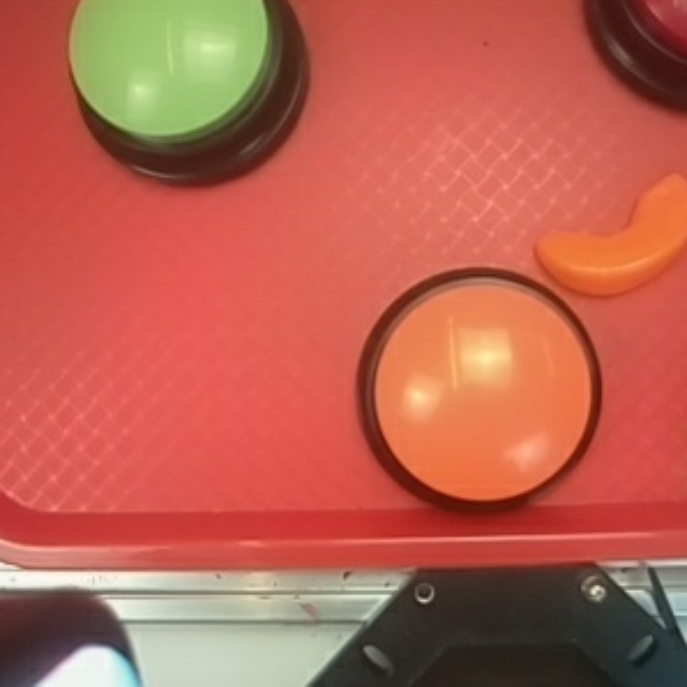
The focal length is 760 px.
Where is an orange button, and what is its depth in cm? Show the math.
Position in the image: (478, 386)
Edge pixels: (360, 390), (600, 390)
Span in pixels = 600 - 360 = 240 px
Physical span ≈ 7.9 cm
Distance = focal length · physical span / span in pixels = 760 · 7.9 / 240 = 25.0 cm
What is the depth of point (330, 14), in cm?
28.7
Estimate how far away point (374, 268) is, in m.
0.282
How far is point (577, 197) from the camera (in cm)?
28.3
